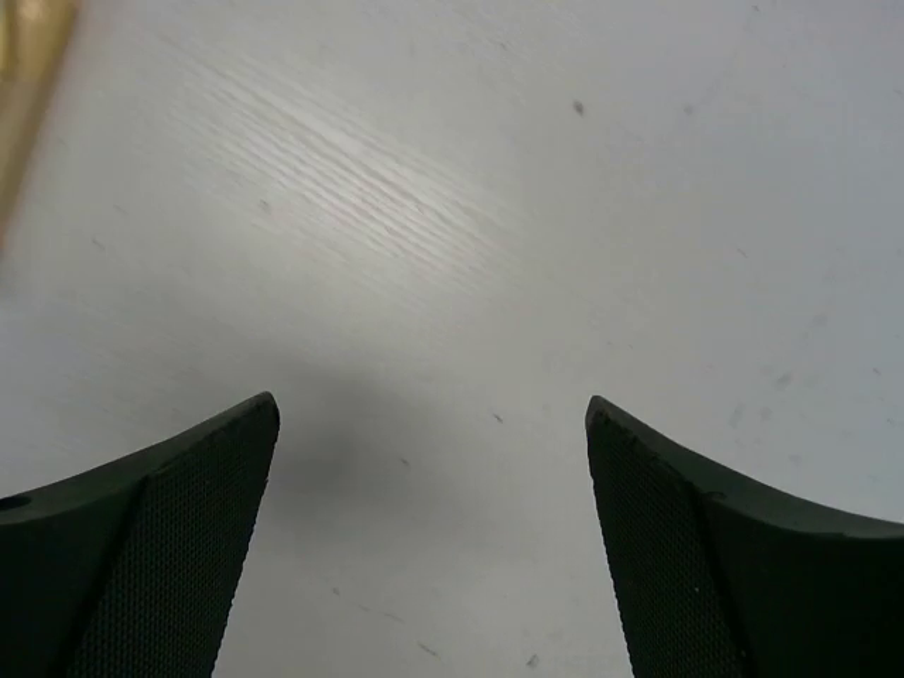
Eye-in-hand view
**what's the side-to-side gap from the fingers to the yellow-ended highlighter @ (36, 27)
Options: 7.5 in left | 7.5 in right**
7.5 in left

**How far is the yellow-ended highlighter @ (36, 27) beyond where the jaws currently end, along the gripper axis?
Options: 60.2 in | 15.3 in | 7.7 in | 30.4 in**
7.7 in

